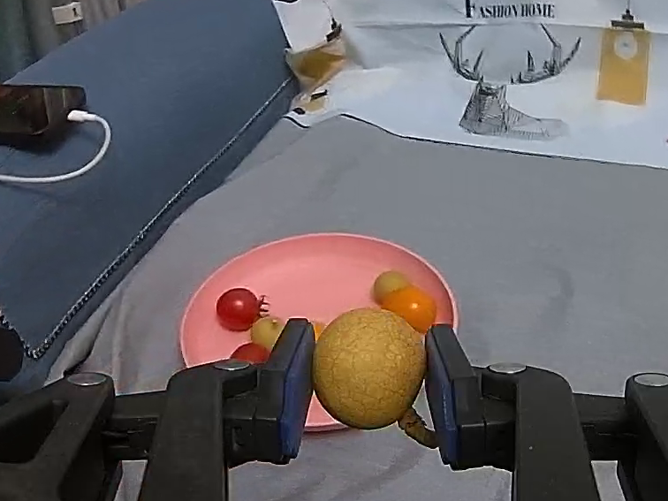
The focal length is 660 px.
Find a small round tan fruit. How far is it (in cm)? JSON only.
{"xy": [369, 358], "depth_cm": 12.6}
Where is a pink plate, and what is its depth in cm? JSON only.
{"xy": [315, 275], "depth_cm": 52.9}
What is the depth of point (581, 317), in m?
0.474
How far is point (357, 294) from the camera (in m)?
0.511
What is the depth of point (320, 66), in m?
0.835
